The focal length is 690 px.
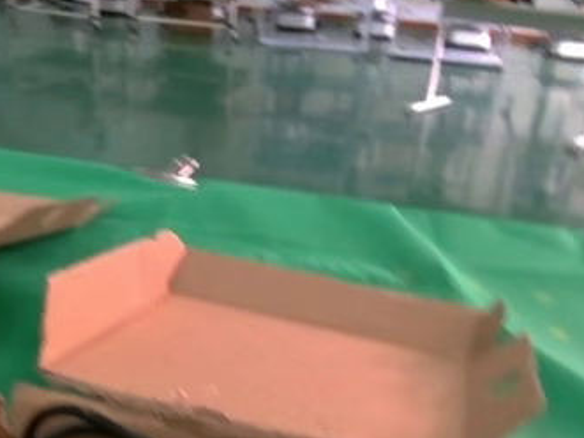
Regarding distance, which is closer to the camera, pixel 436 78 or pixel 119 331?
pixel 119 331

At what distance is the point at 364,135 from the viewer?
10.934ft

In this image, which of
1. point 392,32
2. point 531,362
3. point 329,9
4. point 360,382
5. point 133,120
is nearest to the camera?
point 531,362

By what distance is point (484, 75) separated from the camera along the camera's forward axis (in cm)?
448.1

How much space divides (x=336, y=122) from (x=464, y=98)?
91.4 cm

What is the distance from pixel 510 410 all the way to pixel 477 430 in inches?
0.86

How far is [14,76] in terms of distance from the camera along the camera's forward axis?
12.827ft

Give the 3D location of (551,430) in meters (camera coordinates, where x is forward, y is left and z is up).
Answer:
(0.416, -0.155, -0.127)

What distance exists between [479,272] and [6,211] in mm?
427

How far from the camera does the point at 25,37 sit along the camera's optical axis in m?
4.776

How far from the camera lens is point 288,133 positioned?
329.7cm

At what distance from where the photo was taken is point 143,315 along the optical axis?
1.548 feet

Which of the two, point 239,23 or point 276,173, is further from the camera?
point 239,23

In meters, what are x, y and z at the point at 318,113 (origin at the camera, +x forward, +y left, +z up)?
(3.588, -0.127, 0.524)

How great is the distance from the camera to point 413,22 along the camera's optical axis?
512.4cm

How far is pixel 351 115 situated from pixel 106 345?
3251mm

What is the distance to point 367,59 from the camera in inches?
186.39

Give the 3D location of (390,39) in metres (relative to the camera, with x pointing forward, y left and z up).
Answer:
(4.892, -0.659, 1.204)

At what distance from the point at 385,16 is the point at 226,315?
474.2cm

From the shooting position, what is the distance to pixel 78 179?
71.9 cm

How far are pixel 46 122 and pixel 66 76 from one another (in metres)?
0.807

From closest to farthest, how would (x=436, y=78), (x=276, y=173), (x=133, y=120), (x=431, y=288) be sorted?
(x=431, y=288)
(x=276, y=173)
(x=133, y=120)
(x=436, y=78)
